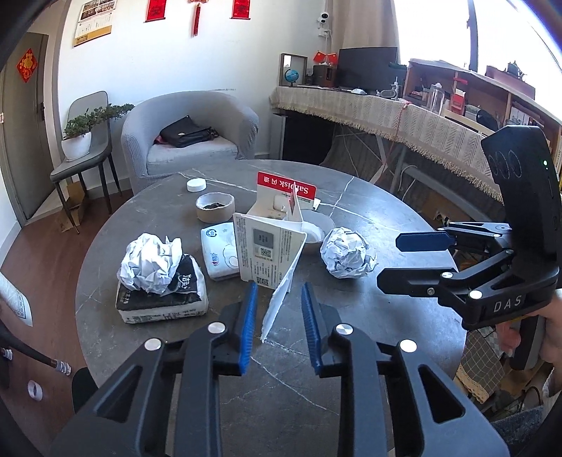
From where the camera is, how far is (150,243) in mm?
147

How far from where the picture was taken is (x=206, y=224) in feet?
0.815

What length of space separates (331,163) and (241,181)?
5.139 ft

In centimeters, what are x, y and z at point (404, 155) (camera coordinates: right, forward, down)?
(68.2, 97.9, -41.9)

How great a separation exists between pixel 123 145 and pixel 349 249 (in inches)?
39.85

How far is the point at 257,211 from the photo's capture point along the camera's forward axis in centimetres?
26.5

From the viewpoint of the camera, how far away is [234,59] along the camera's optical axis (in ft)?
3.866

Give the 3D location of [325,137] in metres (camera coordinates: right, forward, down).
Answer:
(0.373, 1.591, -0.769)

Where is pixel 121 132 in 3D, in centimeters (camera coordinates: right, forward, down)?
(-110.7, 109.1, -70.5)

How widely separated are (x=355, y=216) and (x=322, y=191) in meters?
0.079

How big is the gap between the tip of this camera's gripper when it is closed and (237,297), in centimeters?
5.8

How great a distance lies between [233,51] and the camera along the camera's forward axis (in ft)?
3.706

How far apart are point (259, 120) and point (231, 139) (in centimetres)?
62.7

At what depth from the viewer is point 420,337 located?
0.143m

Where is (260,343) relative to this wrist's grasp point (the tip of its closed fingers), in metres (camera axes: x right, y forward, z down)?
(-0.013, 0.011, 0.045)

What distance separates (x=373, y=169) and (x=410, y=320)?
1.459 m

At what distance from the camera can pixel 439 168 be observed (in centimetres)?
84.5

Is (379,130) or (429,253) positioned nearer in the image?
(429,253)

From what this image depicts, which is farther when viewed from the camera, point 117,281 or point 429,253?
point 429,253

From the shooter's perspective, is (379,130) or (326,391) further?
(379,130)

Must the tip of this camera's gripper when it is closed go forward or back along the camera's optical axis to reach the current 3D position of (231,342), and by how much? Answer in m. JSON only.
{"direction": "back", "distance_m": 0.059}

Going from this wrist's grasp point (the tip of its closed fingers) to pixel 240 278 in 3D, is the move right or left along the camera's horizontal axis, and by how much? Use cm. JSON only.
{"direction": "left", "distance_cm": 3.4}

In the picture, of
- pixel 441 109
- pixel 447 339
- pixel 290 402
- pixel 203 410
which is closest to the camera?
pixel 203 410

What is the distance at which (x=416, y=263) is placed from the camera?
218mm

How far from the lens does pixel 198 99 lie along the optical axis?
1167mm

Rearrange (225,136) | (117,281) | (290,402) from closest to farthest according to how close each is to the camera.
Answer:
(290,402)
(117,281)
(225,136)

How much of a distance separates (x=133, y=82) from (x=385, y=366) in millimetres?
1729
